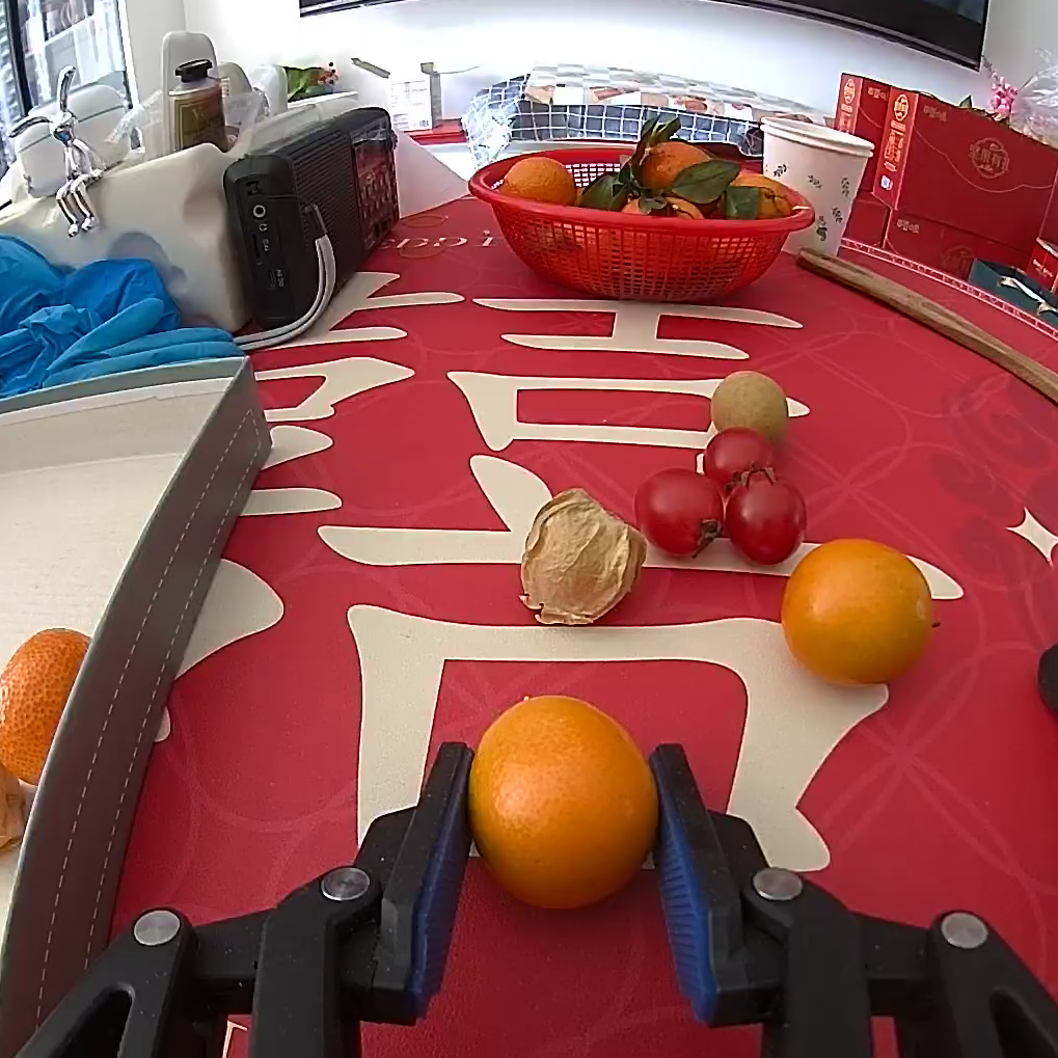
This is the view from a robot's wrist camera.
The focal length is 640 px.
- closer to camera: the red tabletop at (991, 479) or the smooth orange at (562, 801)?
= smooth orange
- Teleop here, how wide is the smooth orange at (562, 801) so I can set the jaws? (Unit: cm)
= 3.1
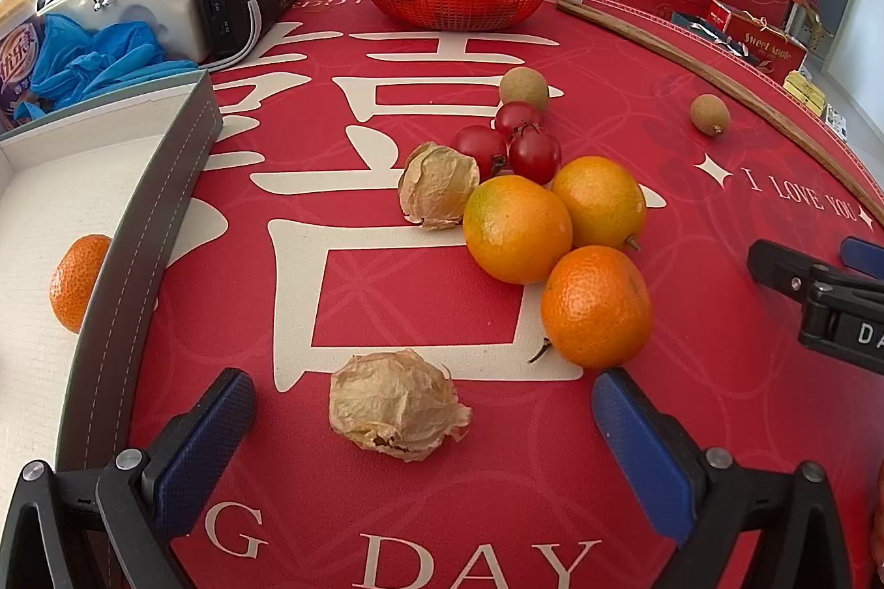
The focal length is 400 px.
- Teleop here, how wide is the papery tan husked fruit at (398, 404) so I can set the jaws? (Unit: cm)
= 3.4
